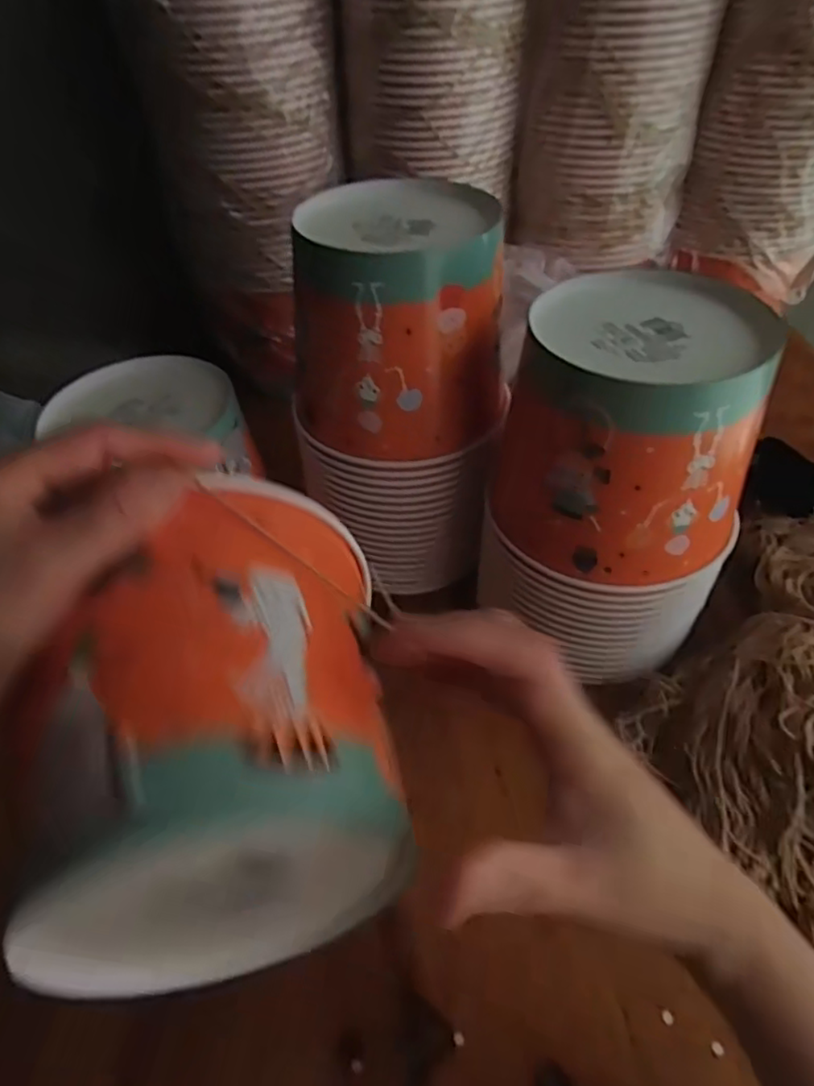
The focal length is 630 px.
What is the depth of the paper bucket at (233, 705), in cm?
24.6
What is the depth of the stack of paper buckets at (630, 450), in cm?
40.8
